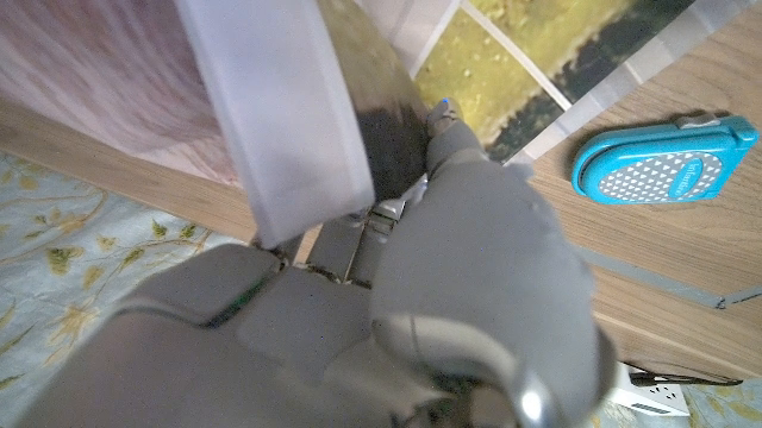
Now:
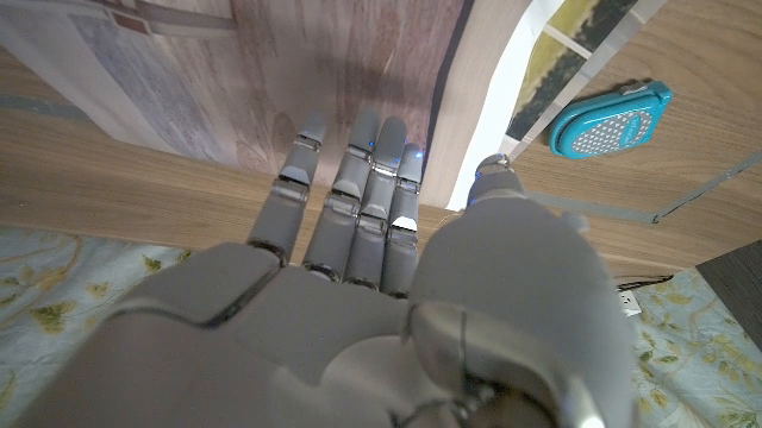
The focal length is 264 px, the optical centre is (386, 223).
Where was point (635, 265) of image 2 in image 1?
[688, 356]
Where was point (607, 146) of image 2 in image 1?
[650, 195]
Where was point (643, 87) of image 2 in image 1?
[713, 121]
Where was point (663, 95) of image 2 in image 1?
[744, 136]
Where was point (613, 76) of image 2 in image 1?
[671, 102]
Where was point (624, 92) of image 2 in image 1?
[683, 124]
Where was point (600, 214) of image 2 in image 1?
[641, 281]
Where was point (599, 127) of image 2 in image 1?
[639, 167]
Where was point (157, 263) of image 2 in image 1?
[164, 229]
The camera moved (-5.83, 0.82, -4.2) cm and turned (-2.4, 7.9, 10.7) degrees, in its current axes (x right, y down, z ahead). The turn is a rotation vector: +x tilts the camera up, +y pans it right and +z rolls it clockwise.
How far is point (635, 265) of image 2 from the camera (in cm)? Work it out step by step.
Match in image 1: (688, 356)
Lens distortion: small, but non-square pixels can throw off triangulation
Depth: about 49.9 cm
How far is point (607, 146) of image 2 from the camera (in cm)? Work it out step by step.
Match in image 1: (650, 195)
Lens distortion: small
With the camera's turn undone = (650, 195) rotated by (2.4, -7.9, -10.7) degrees = (578, 147)
Disparity in x = 578 - 607 = -29 px
Pixels from centre = 578 - 386 = 192 px
Depth = (focal length * move right - pixels from centre * move ahead) / disparity = (264 * (-5.83) - 192 * (-4.2)) / (-29) = (-1539.12 - (-806.4)) / (-29) = -732.72 / (-29) = 25.3 cm
